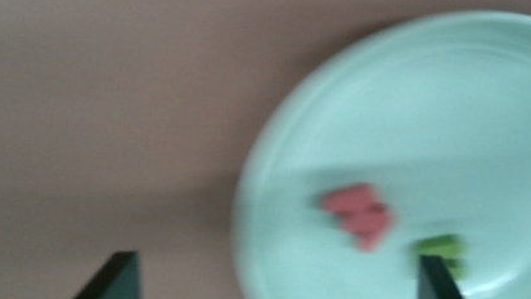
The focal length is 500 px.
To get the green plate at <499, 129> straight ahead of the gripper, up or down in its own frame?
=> For pointing at the green plate at <499, 129>, the required vertical shift in the tool frame is up.
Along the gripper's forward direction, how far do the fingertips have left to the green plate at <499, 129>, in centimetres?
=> Along the gripper's pointing direction, the green plate at <499, 129> lies ahead of the fingertips by 7.7 centimetres.
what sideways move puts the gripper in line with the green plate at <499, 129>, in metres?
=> The TCP must translate sideways to align with the green plate at <499, 129>, by 0.100 metres right.
